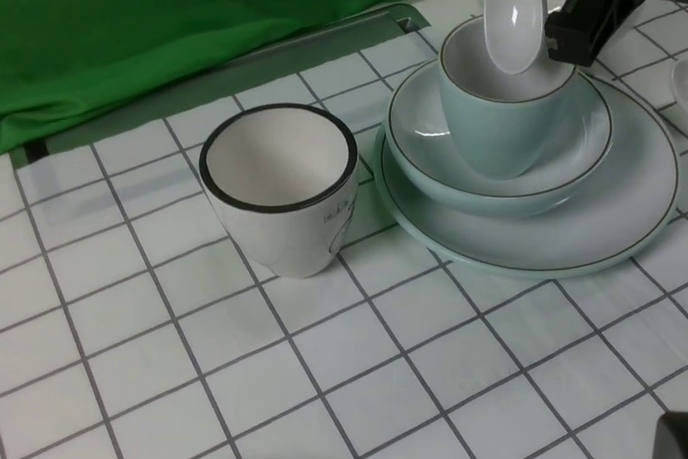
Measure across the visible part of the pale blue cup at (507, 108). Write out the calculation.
Actual size: about 6.7 cm
Endpoints: (439, 73), (552, 132)
Apparent size = sqrt((552 - 439)^2 + (132 - 73)^2) = 127 px
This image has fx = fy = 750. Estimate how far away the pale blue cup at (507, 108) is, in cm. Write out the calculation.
Distance from the camera = focal length * actual size / apparent size = 750 * 6.7 / 127 = 39.6 cm
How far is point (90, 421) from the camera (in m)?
0.364
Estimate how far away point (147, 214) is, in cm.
44.5
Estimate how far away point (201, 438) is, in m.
0.359
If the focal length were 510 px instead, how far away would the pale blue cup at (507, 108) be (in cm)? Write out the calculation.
Distance from the camera = focal length * actual size / apparent size = 510 * 6.7 / 127 = 26.9 cm
